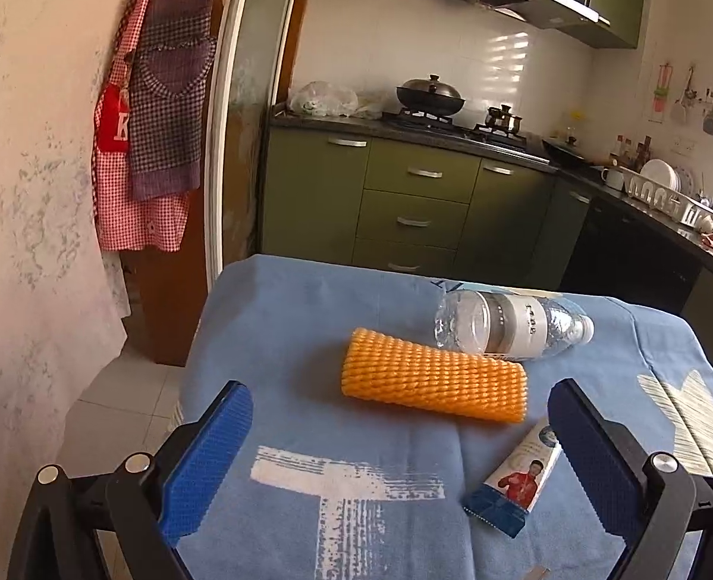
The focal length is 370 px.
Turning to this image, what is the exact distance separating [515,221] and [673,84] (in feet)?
3.85

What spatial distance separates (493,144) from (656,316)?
4.294 feet

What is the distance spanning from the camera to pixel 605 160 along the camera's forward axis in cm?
133.3

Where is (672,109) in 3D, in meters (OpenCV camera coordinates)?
(1.508, -0.889, 1.108)

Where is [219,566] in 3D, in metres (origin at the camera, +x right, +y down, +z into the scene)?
(-0.075, 0.140, 0.138)

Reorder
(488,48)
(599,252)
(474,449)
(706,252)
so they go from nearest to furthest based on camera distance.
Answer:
(474,449), (706,252), (599,252), (488,48)

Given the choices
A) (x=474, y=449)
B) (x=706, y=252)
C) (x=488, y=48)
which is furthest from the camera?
(x=488, y=48)

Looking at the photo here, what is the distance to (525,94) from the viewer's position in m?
1.69

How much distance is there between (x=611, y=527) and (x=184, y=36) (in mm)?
960

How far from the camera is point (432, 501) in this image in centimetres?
19.0

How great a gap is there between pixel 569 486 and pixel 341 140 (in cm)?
134.5

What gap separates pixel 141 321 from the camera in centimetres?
121.0

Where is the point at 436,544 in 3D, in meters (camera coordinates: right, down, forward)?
(0.041, 0.142, 0.164)

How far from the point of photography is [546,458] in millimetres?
196

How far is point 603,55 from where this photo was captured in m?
1.46

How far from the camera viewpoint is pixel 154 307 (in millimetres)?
1020

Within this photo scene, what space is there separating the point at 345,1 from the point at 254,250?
1.32 meters

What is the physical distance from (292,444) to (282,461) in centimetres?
1.5

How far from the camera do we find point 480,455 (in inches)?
8.71

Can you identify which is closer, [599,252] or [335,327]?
[335,327]

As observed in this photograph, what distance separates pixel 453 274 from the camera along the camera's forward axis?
1.65 m

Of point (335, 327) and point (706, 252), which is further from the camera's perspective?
point (706, 252)
